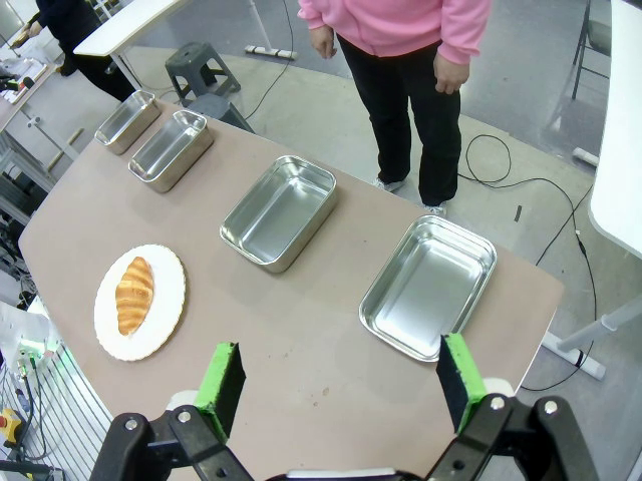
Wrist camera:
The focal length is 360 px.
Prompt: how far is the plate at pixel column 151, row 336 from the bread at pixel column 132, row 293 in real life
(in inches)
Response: 3.3 in

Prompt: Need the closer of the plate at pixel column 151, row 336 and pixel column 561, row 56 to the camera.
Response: the plate at pixel column 151, row 336

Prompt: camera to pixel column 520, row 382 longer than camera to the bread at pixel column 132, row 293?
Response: no

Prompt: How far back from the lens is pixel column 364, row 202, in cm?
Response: 59.2 cm

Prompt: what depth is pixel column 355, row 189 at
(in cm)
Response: 60.7 cm

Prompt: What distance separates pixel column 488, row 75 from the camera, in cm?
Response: 182.9 cm

